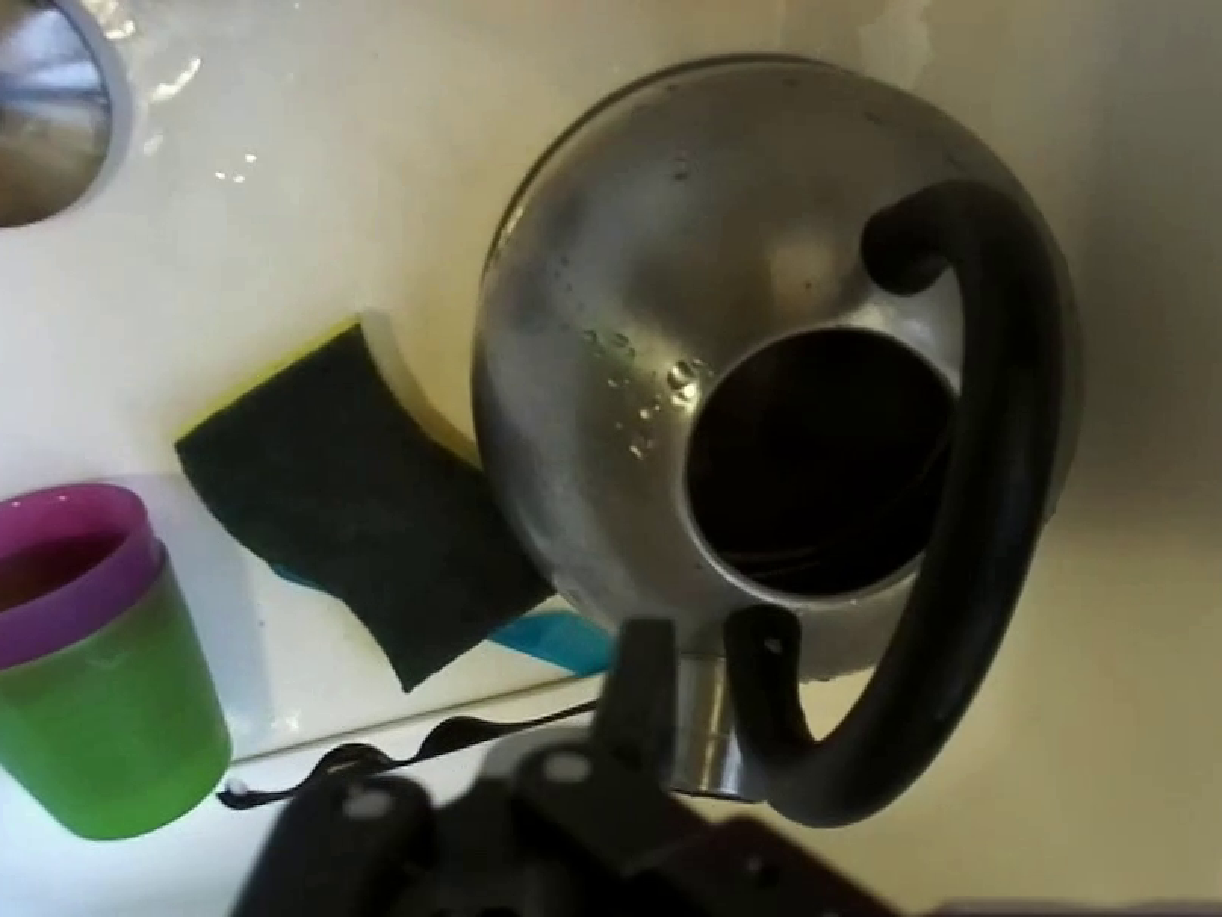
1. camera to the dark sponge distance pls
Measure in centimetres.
36.8 centimetres
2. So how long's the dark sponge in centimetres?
11.3 centimetres
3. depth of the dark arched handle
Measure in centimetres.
18.2 centimetres
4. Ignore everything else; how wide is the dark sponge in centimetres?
6.8 centimetres
